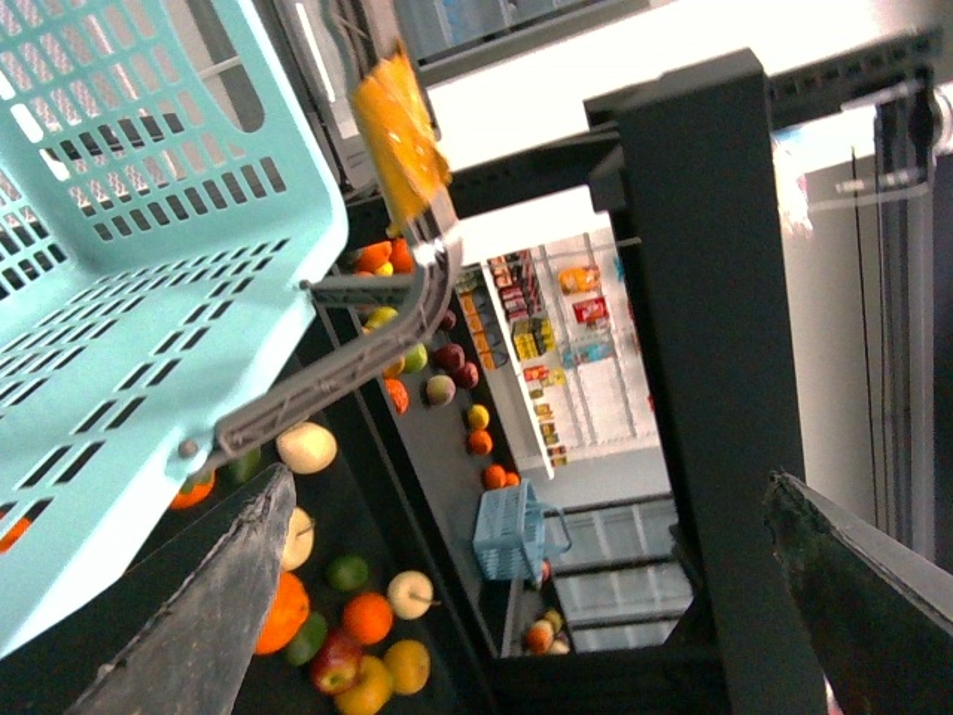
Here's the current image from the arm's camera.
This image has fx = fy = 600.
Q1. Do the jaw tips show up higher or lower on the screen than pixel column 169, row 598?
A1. Higher.

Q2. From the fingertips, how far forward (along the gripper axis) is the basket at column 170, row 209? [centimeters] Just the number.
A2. 32.3

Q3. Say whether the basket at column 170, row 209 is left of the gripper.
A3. Yes.

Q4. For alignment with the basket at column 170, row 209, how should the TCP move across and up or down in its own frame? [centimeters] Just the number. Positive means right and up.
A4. (-21.6, -4.0)

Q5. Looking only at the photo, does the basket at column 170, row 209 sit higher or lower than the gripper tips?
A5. Higher.

